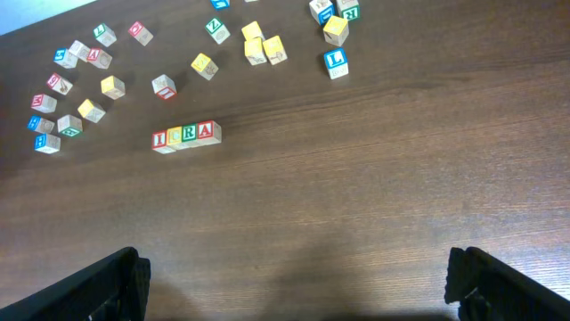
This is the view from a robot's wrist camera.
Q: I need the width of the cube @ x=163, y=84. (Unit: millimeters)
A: Approx. 39 millimetres
